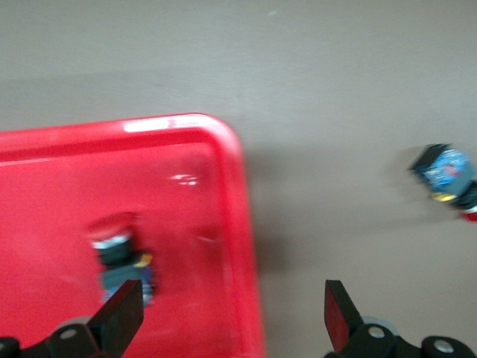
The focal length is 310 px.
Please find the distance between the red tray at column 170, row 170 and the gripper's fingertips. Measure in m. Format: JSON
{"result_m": 0.139}
